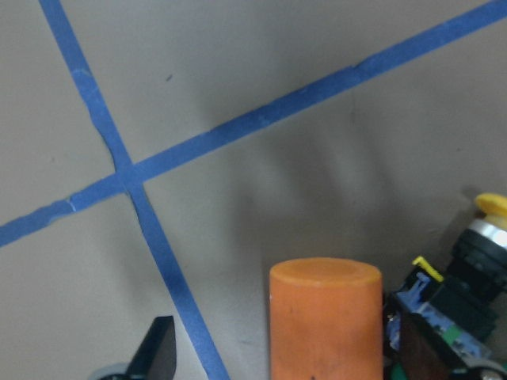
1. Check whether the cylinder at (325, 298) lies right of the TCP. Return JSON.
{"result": true}
